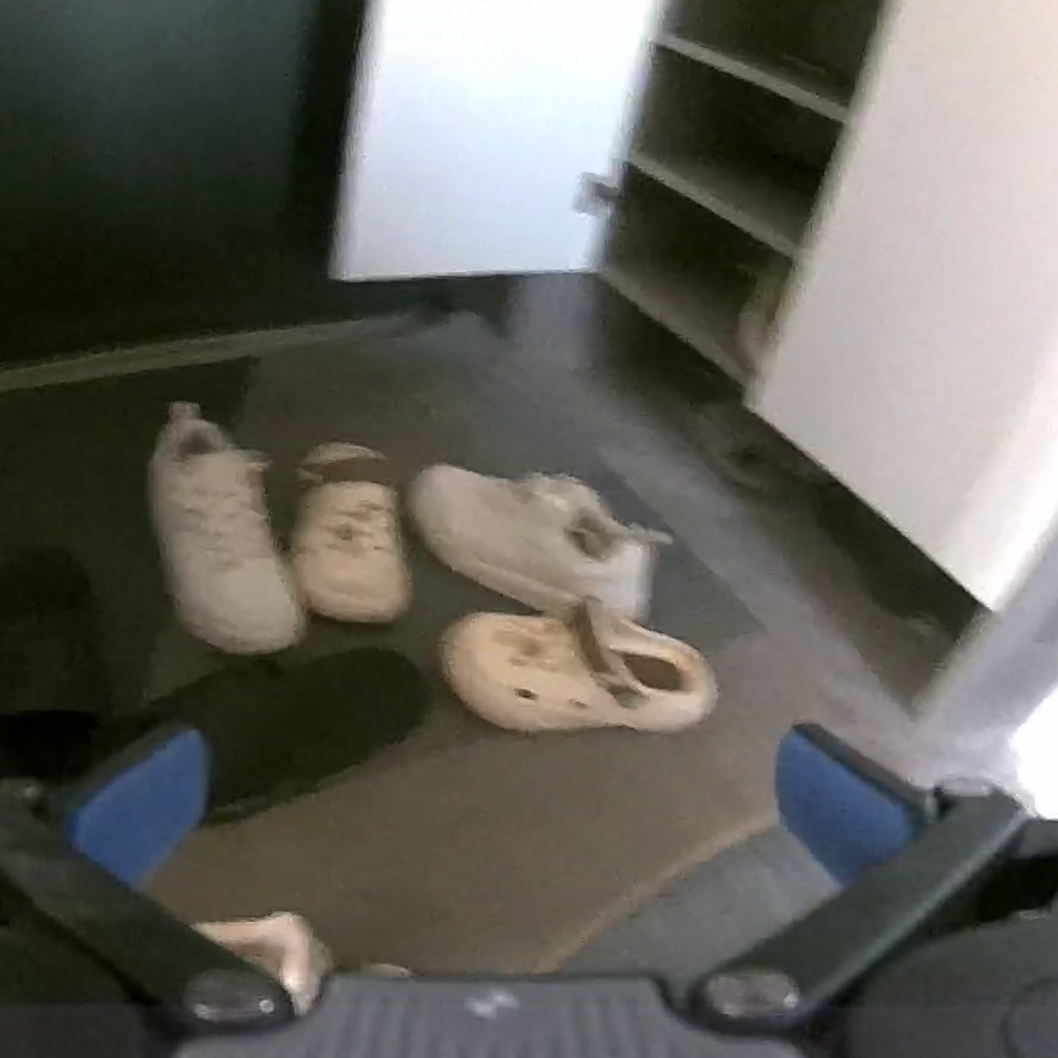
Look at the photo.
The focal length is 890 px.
> After a horizontal flip of this frame, like a selfie preview, where would the white sneaker at (x=229, y=577) appear: right or left?
right
> If this image were displayed normally, would the white sneaker at (x=229, y=577) show up on the left or right half?
left
